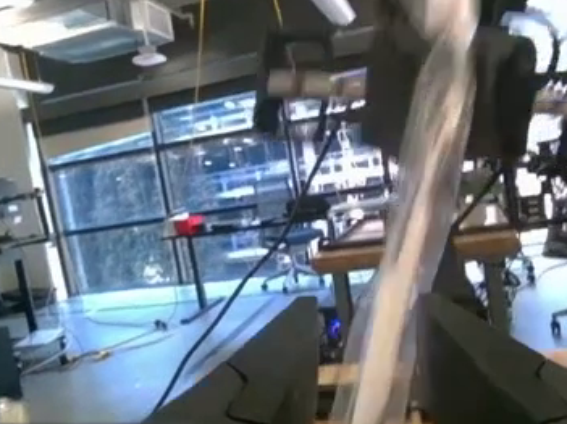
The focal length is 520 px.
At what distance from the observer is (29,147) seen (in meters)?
5.244

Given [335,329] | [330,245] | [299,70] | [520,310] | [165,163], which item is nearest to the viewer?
[299,70]

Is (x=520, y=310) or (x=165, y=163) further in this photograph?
(x=165, y=163)

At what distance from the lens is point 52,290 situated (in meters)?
5.107

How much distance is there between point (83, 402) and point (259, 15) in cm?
331.0

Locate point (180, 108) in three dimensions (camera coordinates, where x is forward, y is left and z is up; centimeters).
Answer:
(487.7, 93.2, 94.3)

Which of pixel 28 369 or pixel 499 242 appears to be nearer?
pixel 499 242

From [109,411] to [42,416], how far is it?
40.5 centimetres

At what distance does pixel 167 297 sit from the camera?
4916mm

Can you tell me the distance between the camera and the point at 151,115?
4.964 metres

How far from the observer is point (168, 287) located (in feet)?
16.500

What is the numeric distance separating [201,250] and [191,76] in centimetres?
157.6

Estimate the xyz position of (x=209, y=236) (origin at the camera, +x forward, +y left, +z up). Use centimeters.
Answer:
(445.4, 61.2, -20.4)

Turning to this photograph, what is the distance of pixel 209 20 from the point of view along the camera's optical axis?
470.8cm

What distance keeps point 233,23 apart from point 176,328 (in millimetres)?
2646

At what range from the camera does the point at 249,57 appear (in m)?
4.630

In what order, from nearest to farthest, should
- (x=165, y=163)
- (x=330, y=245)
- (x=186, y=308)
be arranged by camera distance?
(x=330, y=245) < (x=186, y=308) < (x=165, y=163)

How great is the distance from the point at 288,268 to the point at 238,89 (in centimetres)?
163.9

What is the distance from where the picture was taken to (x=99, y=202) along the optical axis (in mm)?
5188

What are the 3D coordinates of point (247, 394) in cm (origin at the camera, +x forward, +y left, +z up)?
(6.5, 0.4, -2.2)

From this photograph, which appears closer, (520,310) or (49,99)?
(520,310)

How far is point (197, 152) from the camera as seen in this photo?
4.861 metres

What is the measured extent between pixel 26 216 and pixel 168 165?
4.488ft
